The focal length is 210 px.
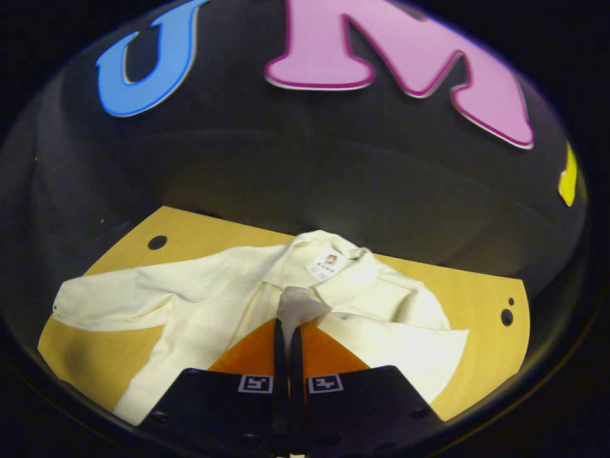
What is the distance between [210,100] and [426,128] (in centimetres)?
29.0

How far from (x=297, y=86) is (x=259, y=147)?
0.120 meters

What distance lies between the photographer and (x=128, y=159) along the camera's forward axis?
0.338 meters

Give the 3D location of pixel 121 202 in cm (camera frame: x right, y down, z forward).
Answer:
(-55.2, -9.8, 42.2)

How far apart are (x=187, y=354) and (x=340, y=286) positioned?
10.66 inches

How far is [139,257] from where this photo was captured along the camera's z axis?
359mm

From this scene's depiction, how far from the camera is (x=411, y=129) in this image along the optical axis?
0.197 metres

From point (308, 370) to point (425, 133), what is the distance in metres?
0.284

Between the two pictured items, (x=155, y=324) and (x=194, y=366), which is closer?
(x=194, y=366)

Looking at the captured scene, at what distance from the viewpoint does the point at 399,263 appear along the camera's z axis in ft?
1.270

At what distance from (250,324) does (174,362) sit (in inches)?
5.33

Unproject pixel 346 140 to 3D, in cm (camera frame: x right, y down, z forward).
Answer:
(5.6, -12.7, 23.5)

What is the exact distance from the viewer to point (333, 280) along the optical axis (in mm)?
339

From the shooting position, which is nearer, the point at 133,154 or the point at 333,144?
the point at 333,144

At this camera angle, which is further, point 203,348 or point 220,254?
point 220,254

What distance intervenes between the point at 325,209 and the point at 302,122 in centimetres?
17.1

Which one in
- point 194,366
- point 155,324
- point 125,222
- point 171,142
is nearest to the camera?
point 194,366

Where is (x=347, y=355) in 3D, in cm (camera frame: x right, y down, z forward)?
(2.5, 7.6, 8.7)

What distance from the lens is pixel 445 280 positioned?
34.2cm

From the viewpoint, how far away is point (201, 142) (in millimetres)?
276

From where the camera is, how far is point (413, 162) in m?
0.233

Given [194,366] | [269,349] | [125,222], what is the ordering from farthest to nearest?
1. [125,222]
2. [194,366]
3. [269,349]

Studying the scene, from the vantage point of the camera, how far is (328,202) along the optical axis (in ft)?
1.085
